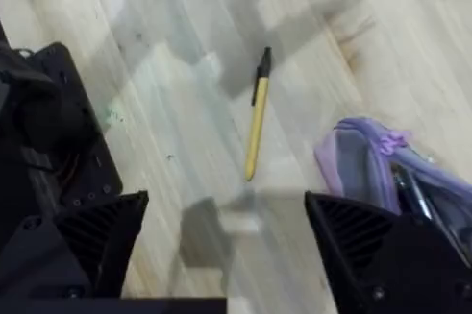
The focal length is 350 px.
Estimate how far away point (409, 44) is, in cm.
37.1
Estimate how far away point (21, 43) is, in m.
0.44
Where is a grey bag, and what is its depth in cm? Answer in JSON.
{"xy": [358, 153], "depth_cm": 31.1}
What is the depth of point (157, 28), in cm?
41.5
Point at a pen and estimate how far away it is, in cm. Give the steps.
Position in the image: (260, 95)
Endpoints: (247, 180), (267, 47)
Size in the image = √((267 - 247)² + (180 - 47)²) = 134 px
Real size ≈ 14.9 cm
Depth = focal length · real size / size in the image = 350 · 14.9 / 134 = 38.9 cm
